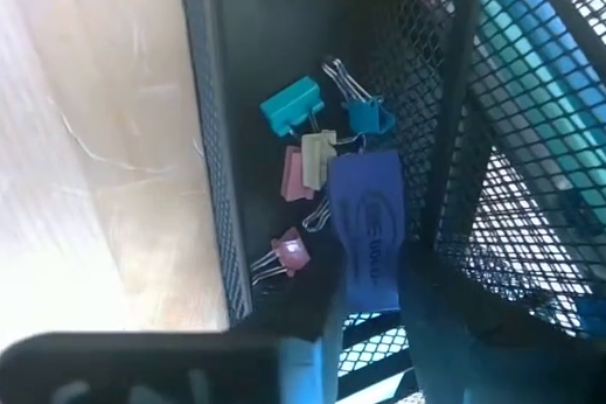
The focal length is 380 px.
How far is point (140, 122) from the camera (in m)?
0.096
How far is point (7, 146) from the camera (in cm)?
8.5
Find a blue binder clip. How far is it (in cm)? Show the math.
Pixel: (294, 104)
Edges: (271, 125), (320, 98)
Size in pixels = sqrt((320 - 271)^2 + (125 - 98)^2) = 56 px
Physical size ≈ 1.6 cm
Distance = focal length * physical size / size in pixels = 380 * 1.6 / 56 = 10.9 cm
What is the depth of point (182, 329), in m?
0.130
